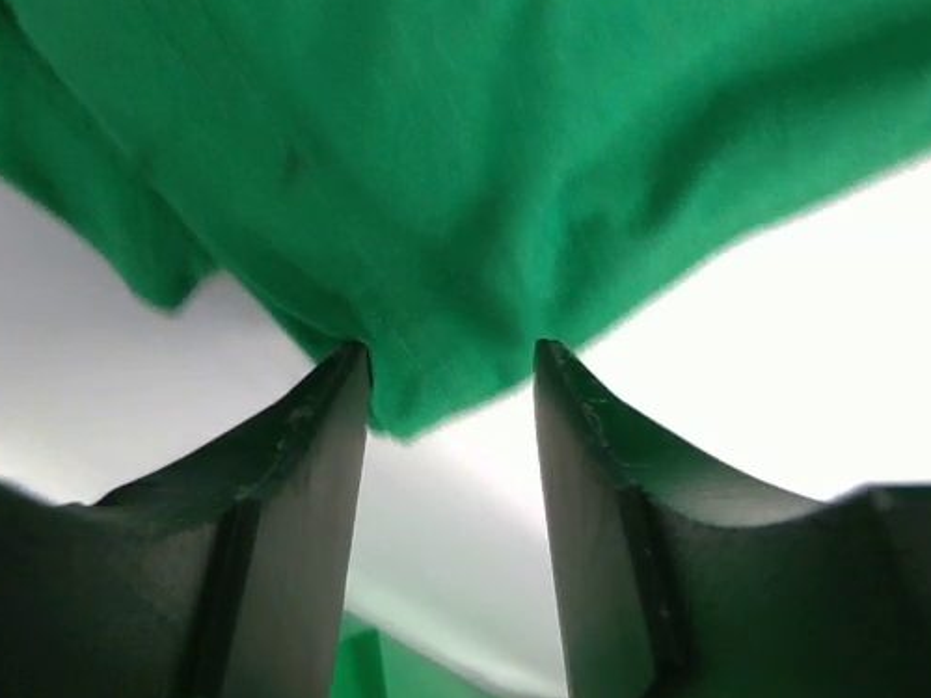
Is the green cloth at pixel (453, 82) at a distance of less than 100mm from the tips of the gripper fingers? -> Yep
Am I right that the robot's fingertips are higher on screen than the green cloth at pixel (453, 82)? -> Nope
